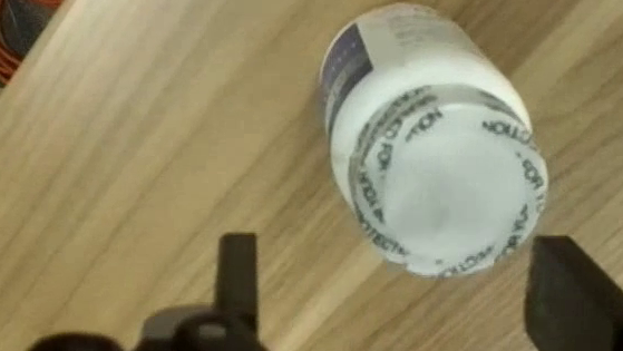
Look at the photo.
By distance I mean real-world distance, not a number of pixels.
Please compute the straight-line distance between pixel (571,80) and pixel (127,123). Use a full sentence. Pixel (127,123) lies at a distance from pixel (571,80) of about 13.4 centimeters.
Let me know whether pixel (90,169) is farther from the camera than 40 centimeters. Nope.
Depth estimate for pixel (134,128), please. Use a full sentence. Relative to the camera, pixel (134,128) sits at a depth of 25.0 centimeters.
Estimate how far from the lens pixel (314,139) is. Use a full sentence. Measured from the camera, pixel (314,139) is 25.4 centimeters away.
